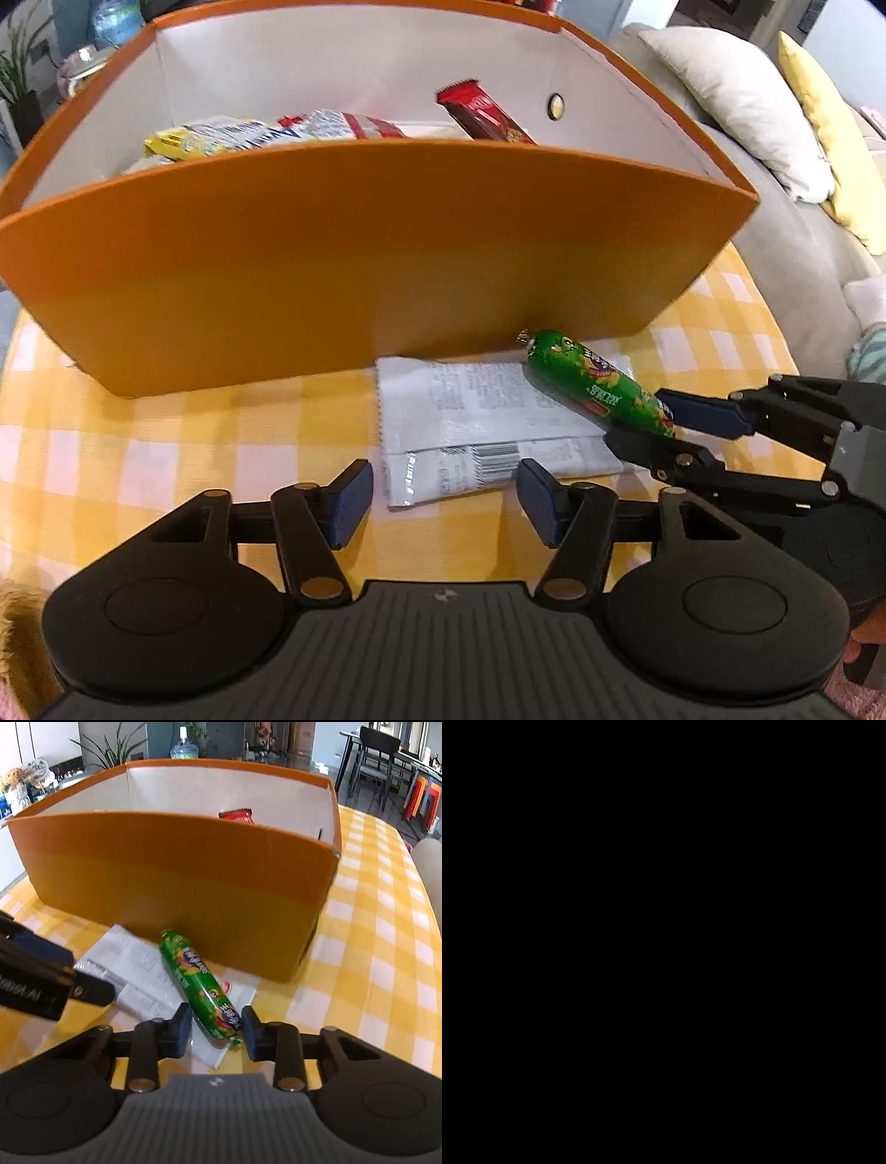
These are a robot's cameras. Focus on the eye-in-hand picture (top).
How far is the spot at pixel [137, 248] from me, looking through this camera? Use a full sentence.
From where the picture was taken, the spot at pixel [137, 248] is about 91 millimetres away.

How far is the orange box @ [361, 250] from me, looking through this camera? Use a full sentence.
From where the picture was taken, the orange box @ [361, 250] is about 121 millimetres away.

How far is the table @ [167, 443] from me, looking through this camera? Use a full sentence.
From where the picture was taken, the table @ [167, 443] is about 151 millimetres away.

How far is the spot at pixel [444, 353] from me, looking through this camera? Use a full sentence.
From where the picture was taken, the spot at pixel [444, 353] is about 195 millimetres away.

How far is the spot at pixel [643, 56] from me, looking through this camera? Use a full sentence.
From where the picture was taken, the spot at pixel [643, 56] is about 558 millimetres away.

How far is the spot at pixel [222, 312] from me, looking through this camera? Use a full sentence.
From where the picture was taken, the spot at pixel [222, 312] is about 129 millimetres away.

